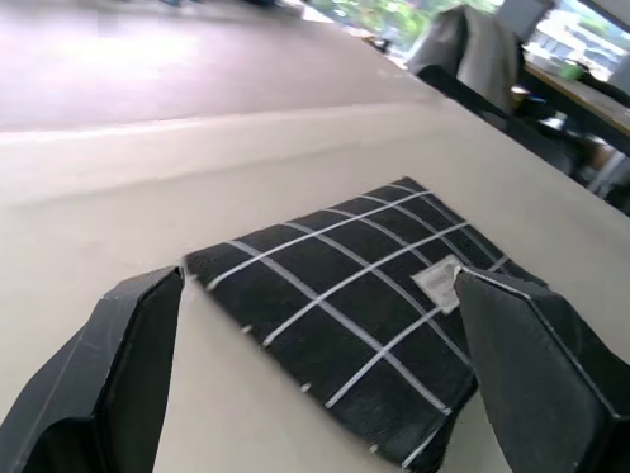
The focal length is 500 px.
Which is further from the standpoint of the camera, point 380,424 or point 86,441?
point 380,424

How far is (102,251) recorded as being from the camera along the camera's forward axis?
0.18 meters

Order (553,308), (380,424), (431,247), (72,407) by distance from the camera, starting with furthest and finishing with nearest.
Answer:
(431,247) > (380,424) > (553,308) > (72,407)

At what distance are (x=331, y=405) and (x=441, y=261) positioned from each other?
12.1 centimetres

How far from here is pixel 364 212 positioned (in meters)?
0.28

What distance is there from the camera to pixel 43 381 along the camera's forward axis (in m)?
0.06

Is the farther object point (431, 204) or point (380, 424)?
point (431, 204)

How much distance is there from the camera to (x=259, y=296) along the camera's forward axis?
0.19 m

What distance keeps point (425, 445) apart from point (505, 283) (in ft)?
0.34

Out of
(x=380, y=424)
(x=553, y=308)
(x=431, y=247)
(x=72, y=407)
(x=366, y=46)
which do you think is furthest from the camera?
(x=366, y=46)

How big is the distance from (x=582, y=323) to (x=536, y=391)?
12 mm

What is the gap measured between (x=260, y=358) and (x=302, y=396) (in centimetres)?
2.1

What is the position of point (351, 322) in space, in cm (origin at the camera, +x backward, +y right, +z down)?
(-19.8, 1.4, 3.4)

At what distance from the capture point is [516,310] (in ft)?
0.27

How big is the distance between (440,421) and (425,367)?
2.4cm

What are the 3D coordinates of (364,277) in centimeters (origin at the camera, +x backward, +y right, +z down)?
(-22.5, 2.2, 1.8)

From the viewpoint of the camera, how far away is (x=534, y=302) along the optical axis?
7.9 centimetres

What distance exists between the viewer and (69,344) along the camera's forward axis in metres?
0.07

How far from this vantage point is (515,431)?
0.08 m

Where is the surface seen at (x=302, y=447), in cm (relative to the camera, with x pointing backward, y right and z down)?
(-16.6, -0.4, 7.1)

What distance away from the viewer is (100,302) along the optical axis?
0.08 m

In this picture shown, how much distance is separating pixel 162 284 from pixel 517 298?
0.194 ft
